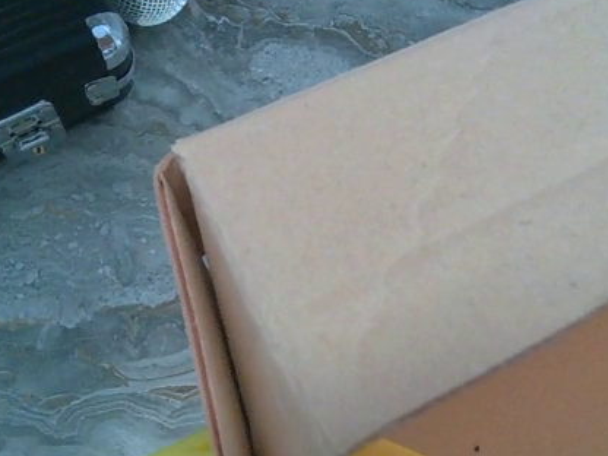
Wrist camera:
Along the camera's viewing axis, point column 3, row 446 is 23 cm out.
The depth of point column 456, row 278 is 6 cm.
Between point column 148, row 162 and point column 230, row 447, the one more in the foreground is point column 230, row 447.
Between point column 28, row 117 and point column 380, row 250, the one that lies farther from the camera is point column 28, row 117.
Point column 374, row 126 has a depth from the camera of 7 cm.
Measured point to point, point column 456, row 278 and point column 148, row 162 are 23 cm apart.
